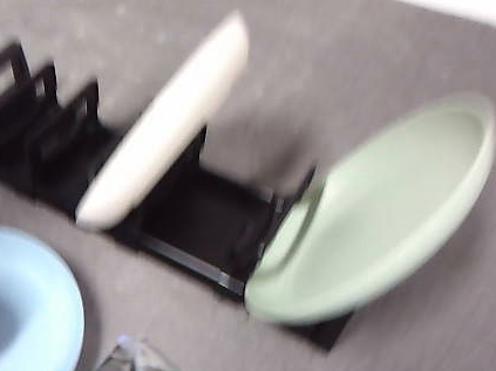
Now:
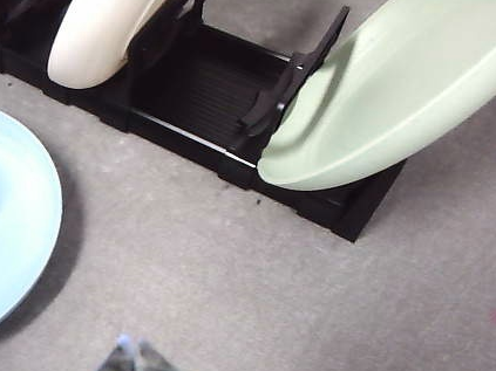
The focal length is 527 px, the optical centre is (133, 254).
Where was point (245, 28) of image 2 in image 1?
[235, 165]
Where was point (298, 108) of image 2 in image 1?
[278, 239]
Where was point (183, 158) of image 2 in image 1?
[184, 278]
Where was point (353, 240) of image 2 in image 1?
[326, 354]
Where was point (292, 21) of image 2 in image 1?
[274, 159]
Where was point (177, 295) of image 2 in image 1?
out of view
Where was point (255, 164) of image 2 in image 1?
[242, 288]
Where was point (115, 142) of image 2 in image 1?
[127, 263]
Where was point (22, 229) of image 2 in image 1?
[50, 341]
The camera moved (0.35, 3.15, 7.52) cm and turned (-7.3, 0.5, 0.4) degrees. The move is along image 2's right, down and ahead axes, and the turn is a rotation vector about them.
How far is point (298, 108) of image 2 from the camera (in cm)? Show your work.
Same point in image 1: (278, 239)
Lens distortion: small
Corrected for the turn = (278, 239) rotated by (7.3, -0.5, -0.4) degrees = (274, 170)
Shift in y = 170 - 108 = 62 px
Pixels from centre = 170 - 254 = -84 px
Depth = (focal length * move down - pixels from centre * move ahead) / shift = (527 * 3.15 - (-84) * 7.52) / 62 = (1660.05 - (-631.68)) / 62 = 2291.73 / 62 = 37.0 cm
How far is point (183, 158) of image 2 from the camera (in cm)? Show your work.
Same point in image 1: (184, 278)
Lens distortion: small
Corrected for the turn = (184, 278) rotated by (7.3, -0.5, -0.4) degrees = (179, 210)
Shift in y = 210 - 158 = 52 px
Pixels from centre = 210 - 254 = -44 px
Depth = (focal length * move down - pixels from centre * move ahead) / shift = (527 * 3.15 - (-44) * 7.52) / 52 = (1660.05 - (-330.88)) / 52 = 1990.93 / 52 = 38.3 cm
